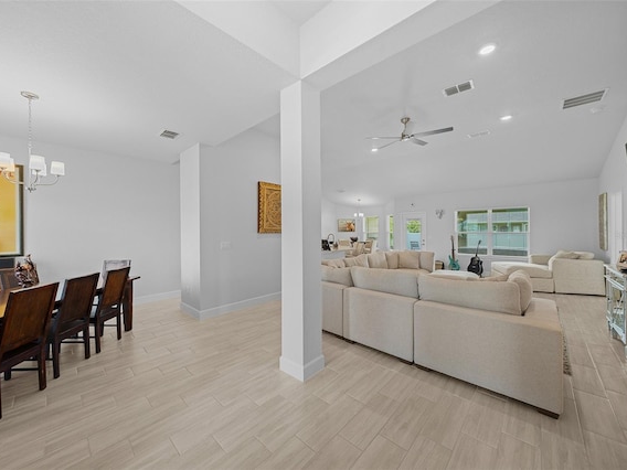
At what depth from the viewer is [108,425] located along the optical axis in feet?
5.60

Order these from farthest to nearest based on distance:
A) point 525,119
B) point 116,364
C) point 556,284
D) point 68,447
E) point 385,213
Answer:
point 385,213, point 556,284, point 525,119, point 116,364, point 68,447

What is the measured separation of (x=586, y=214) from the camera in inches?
259

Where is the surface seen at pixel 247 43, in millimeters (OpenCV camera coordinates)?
(-495, -1422, 1918)

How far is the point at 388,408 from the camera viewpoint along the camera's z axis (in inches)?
76.0

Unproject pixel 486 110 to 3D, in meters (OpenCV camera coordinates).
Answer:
(2.52, -1.82, 3.97)

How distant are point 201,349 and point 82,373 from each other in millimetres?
1046

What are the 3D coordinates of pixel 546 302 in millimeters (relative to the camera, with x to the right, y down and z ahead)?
(2090, 611, 2463)

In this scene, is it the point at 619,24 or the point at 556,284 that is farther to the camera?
the point at 556,284

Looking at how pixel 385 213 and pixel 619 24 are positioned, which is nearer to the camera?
pixel 619 24

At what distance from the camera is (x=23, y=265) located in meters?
2.40

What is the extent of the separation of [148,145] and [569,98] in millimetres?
6047

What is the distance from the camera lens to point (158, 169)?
196 inches

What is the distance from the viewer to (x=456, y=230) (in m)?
8.40

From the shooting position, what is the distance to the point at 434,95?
344 centimetres

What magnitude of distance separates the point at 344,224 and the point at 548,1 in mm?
10287

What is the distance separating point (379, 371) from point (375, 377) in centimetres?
13

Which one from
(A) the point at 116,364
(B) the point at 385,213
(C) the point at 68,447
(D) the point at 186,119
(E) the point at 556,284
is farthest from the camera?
(B) the point at 385,213

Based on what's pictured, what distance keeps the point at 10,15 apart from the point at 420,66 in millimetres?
3248

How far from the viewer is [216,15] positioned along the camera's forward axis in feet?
5.62

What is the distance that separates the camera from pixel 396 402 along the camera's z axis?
201cm

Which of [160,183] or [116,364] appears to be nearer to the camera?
[116,364]

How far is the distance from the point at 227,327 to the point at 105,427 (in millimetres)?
1872
